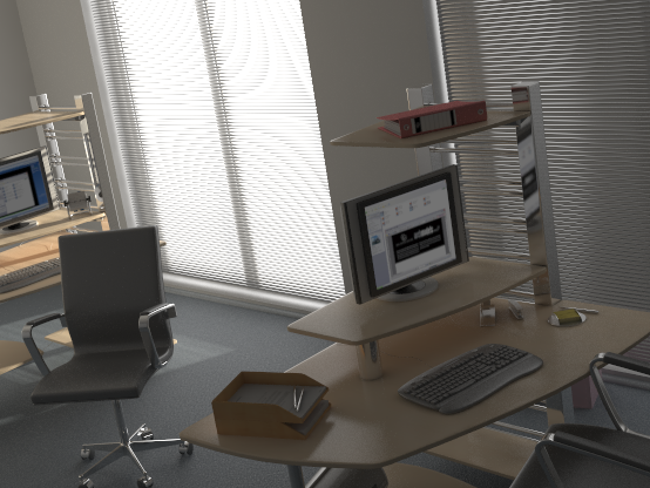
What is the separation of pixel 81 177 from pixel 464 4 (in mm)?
3567

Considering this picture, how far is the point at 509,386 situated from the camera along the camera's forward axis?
3.38 metres

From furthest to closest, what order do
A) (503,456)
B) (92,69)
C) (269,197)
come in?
(92,69) → (269,197) → (503,456)

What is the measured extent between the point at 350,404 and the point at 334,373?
257 mm

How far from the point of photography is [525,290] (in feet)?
17.0

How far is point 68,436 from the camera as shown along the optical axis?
16.9 feet

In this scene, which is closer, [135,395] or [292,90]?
[135,395]

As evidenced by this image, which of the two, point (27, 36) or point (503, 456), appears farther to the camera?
point (27, 36)

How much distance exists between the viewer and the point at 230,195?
6.50 m

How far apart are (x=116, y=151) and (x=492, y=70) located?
3.13 m

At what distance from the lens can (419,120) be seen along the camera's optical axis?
3.64 metres

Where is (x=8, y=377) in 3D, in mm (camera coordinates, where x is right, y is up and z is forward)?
(-1865, -788, 6041)

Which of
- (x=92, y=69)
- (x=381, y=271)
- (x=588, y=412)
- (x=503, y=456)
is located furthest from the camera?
(x=92, y=69)

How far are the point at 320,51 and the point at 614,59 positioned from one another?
1607 millimetres

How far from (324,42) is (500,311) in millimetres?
2070

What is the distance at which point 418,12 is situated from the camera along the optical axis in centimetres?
499

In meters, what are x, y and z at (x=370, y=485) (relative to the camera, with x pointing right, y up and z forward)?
(0.15, -0.82, 3.63)

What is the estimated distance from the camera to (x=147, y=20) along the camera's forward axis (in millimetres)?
6464

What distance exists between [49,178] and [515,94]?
3.01m

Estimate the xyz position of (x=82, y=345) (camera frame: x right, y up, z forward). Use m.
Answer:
(-1.14, -0.48, 4.84)

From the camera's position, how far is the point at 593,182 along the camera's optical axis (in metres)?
4.76

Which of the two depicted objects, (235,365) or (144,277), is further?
(235,365)

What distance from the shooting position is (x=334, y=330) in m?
3.62
